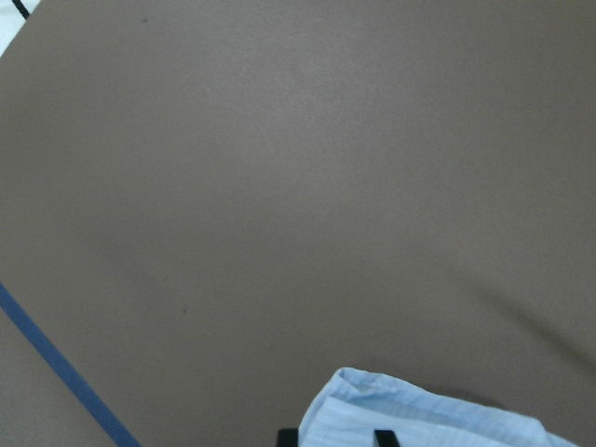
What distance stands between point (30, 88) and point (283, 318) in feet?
0.736

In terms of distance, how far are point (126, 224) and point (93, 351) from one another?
0.241ft

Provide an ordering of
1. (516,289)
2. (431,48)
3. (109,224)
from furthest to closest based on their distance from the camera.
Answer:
(109,224) → (431,48) → (516,289)

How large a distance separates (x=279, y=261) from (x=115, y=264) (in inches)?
3.85

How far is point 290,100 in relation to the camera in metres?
0.232

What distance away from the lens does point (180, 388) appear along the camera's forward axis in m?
0.227

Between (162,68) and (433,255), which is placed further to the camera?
(162,68)

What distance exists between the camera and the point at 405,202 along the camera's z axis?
0.209 meters

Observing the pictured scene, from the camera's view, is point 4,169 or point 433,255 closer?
point 433,255

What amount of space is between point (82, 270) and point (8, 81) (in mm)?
143

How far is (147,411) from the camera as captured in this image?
230 millimetres

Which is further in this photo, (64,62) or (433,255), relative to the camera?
(64,62)

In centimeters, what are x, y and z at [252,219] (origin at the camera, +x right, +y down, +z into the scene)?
(-2.5, -0.2, 22.9)

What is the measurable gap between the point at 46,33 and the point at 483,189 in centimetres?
28.8

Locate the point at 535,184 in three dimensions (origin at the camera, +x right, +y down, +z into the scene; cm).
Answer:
(10.6, -1.7, 19.4)

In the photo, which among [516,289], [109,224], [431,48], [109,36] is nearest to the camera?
[516,289]

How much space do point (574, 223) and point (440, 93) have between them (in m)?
0.085

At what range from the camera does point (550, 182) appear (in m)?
0.192

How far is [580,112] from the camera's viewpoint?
7.45 inches

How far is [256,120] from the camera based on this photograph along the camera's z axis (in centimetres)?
23.5

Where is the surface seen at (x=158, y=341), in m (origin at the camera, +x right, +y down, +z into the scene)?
(-0.076, 0.065, 0.233)

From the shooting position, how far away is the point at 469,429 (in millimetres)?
188

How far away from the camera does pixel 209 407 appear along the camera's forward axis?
221 mm
